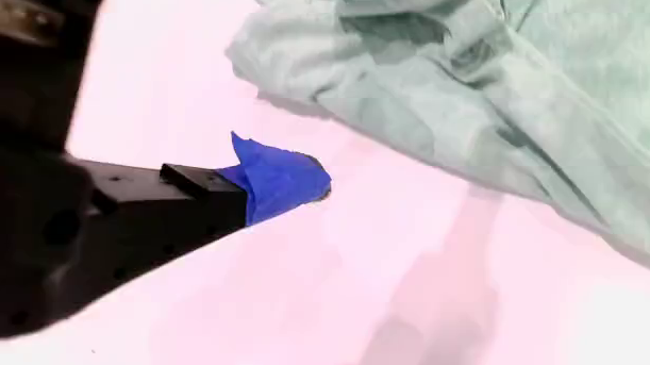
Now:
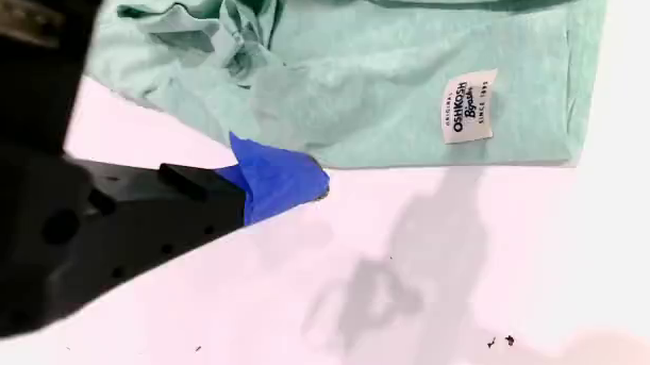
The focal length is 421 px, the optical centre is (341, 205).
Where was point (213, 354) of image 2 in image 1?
out of view
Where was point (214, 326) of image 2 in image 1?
out of view
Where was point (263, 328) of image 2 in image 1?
out of view
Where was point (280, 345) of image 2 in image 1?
out of view
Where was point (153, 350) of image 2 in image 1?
out of view
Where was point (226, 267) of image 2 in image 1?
out of view
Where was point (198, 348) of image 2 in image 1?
out of view
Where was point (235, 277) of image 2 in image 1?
out of view
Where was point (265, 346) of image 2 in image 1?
out of view
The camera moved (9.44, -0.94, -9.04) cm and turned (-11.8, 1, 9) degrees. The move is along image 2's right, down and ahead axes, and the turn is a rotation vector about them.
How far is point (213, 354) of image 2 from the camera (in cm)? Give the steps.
In image 1: out of view, so can't triangulate
Estimated depth ~ 27.4 cm
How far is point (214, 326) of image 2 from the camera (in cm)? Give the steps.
In image 1: out of view, so can't triangulate
Estimated depth ~ 27.2 cm
